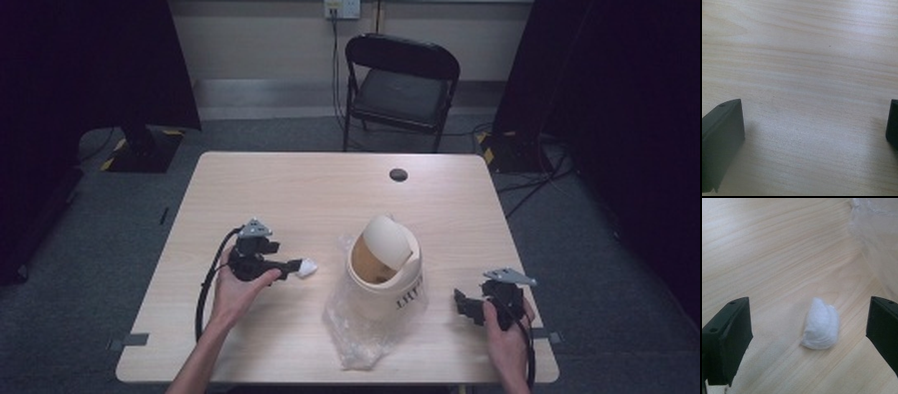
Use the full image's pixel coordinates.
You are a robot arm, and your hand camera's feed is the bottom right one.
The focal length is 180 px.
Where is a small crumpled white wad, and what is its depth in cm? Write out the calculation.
Position in the image: (819, 324)
Endpoints: (817, 349), (826, 304)
Apparent size = sqrt((826 - 817)^2 + (349 - 304)^2) = 46 px
True size: about 3.8 cm
Depth = focal length * true size / apparent size = 180 * 3.8 / 46 = 14.9 cm
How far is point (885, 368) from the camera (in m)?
0.154
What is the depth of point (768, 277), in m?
0.186
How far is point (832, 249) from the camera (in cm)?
22.6
